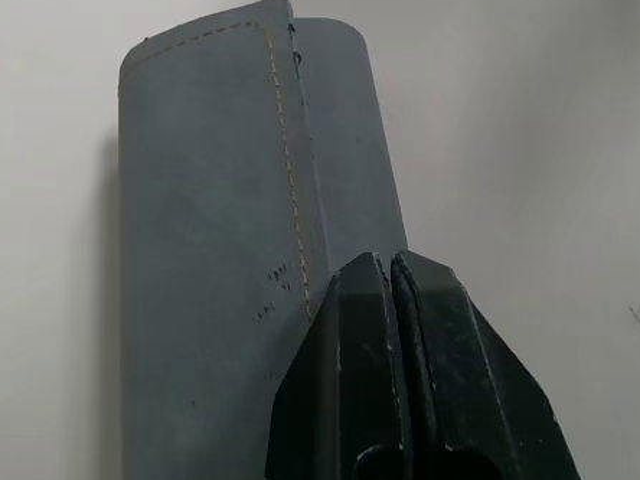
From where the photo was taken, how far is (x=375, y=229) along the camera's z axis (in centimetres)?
10.6

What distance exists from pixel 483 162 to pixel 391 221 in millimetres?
55

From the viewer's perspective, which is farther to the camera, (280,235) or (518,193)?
(518,193)

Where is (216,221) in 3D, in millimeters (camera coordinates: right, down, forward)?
(-20, -4, 110)

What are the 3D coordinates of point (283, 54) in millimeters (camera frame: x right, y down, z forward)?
(-8, -39, 119)

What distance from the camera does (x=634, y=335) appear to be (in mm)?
134

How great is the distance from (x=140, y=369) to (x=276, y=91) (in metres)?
0.060

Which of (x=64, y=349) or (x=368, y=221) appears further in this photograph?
(x=64, y=349)

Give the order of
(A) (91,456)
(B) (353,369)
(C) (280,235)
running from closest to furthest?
(B) (353,369), (C) (280,235), (A) (91,456)

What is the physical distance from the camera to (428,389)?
0.207 feet

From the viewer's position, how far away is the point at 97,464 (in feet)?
0.446

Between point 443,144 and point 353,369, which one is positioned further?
point 443,144

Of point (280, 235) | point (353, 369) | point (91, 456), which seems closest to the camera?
point (353, 369)

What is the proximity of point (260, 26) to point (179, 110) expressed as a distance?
0.025 meters

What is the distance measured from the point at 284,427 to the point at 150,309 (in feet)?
0.181

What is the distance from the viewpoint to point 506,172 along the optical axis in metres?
0.152

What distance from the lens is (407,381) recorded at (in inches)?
2.63

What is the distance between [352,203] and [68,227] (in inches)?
3.81

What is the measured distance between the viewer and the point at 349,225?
104mm

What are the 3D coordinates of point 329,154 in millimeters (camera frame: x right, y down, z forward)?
(2, -17, 111)

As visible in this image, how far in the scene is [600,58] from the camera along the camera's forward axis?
0.161m

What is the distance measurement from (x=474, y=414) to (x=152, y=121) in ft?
0.313

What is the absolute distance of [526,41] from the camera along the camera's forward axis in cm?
16.6
